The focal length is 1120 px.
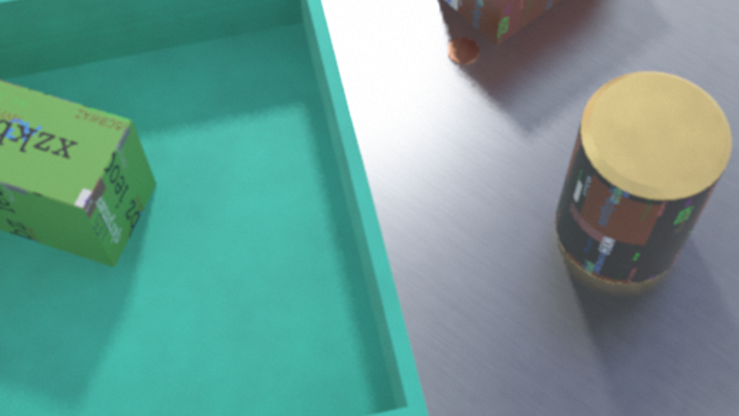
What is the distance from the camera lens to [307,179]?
0.665 metres

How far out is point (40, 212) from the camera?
60.2cm

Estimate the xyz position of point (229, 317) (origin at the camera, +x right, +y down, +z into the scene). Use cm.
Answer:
(-7.8, 6.1, 62.5)

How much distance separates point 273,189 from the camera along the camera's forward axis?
0.662 metres

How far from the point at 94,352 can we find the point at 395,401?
0.549ft

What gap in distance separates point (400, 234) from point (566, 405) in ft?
0.440

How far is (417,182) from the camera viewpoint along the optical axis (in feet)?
2.184

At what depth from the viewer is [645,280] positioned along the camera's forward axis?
627 mm

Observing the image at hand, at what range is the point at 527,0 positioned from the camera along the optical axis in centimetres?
69.2

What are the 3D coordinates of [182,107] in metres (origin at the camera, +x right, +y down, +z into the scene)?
(-0.115, -0.062, 0.690)

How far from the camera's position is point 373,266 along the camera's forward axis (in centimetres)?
56.1

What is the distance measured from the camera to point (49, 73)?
70.3cm
